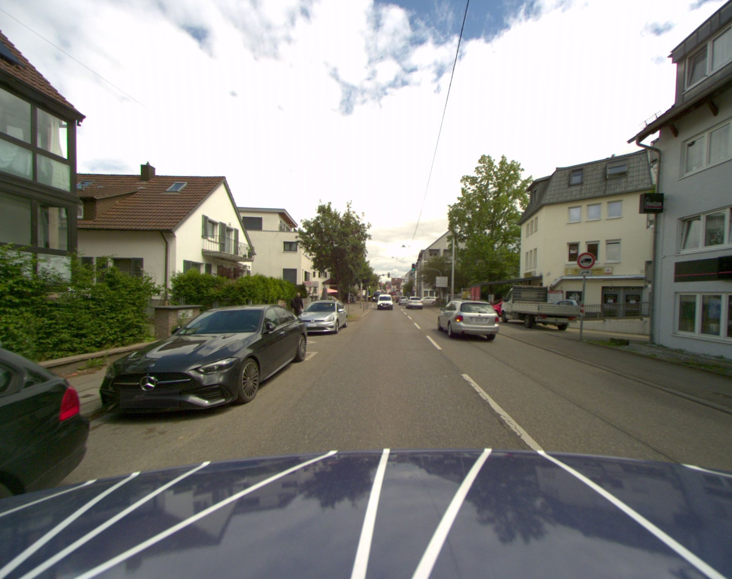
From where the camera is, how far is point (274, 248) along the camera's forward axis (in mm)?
31296

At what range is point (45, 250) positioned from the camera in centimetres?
990

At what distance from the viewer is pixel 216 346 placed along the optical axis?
5061 millimetres

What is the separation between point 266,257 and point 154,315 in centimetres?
2343

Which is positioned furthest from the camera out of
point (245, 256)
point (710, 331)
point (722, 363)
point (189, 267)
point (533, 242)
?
point (533, 242)

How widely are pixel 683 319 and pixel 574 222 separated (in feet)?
47.1

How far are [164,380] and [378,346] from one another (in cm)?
674

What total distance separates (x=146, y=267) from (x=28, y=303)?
36.8ft

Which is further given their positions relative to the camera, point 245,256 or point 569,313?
point 245,256

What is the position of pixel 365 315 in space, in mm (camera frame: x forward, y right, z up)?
(24911, 1, -2181)

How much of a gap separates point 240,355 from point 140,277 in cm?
1492

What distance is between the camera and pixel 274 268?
3128 centimetres

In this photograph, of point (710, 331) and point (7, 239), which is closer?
point (710, 331)

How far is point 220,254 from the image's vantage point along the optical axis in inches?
715

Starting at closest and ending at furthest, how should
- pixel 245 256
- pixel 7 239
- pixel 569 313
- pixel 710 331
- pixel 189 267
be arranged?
pixel 710 331 → pixel 7 239 → pixel 569 313 → pixel 189 267 → pixel 245 256

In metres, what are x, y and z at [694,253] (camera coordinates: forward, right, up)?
(9.19, 10.87, 1.19)

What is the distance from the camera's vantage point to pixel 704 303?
33.4ft

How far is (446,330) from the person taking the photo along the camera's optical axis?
39.2ft

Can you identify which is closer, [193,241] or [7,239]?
[7,239]

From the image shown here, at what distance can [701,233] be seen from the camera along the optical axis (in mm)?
9055

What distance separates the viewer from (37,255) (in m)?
9.02

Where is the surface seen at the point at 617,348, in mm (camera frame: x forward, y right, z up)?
(9781, 8785, -2063)

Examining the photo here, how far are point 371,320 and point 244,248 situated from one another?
11.0m
